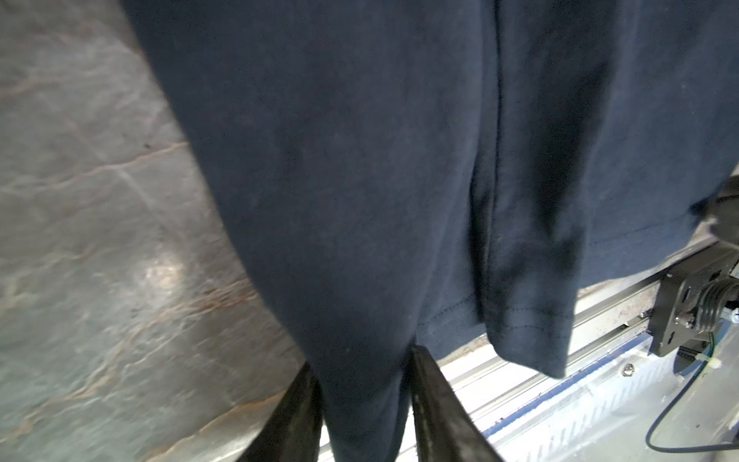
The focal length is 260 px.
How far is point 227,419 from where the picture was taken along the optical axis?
3.53 inches

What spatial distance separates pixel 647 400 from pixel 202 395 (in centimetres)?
34.3

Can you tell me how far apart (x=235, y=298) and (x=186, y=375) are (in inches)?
1.10

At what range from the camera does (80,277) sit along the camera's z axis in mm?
65

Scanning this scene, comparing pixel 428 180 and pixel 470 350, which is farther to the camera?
pixel 470 350

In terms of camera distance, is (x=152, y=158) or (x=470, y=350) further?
(x=470, y=350)

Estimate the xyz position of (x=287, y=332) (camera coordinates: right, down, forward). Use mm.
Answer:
(-28, 35, 89)

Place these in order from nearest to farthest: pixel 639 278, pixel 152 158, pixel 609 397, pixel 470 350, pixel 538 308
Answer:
pixel 152 158, pixel 538 308, pixel 470 350, pixel 639 278, pixel 609 397

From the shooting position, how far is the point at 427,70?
0.066 metres

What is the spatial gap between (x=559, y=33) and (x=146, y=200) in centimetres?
11.8

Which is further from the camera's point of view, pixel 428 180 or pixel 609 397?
pixel 609 397

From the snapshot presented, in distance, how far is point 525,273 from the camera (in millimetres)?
91

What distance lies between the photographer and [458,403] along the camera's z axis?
64 mm

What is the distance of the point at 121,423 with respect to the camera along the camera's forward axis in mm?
77

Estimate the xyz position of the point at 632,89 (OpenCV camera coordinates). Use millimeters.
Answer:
(85, -40, 83)

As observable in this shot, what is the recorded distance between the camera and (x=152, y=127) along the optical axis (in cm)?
6.2

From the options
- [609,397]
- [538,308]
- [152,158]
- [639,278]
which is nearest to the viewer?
[152,158]

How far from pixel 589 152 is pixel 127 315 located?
139mm

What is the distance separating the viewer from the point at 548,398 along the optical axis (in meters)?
0.164

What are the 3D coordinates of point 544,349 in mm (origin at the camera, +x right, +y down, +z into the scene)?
(65, 44, 96)

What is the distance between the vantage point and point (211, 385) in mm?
84

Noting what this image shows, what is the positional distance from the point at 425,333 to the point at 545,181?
6.4cm

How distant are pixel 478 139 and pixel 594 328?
16.3 centimetres
